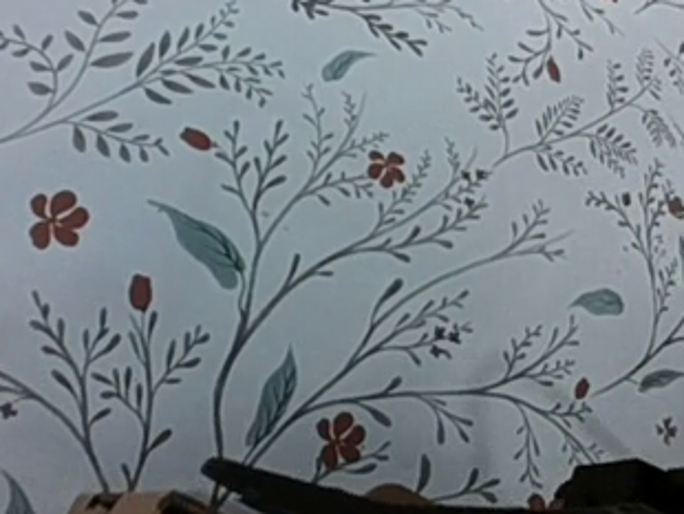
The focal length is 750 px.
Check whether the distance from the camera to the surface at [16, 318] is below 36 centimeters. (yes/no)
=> yes
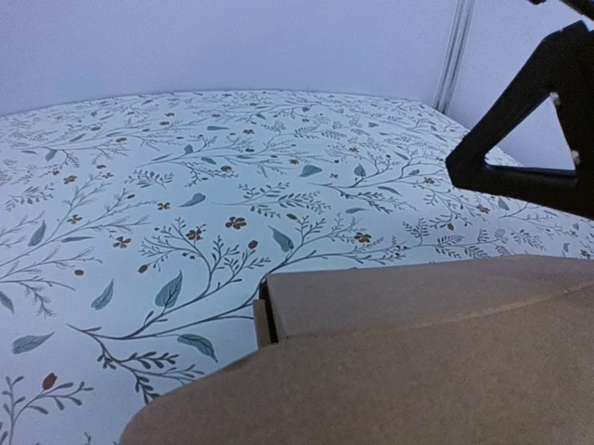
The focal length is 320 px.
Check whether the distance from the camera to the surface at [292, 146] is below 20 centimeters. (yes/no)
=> no
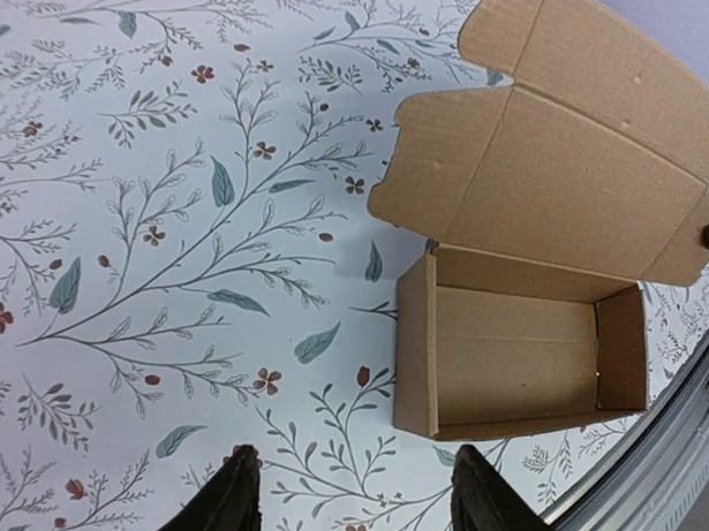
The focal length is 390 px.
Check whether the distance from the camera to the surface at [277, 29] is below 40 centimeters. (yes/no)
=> yes
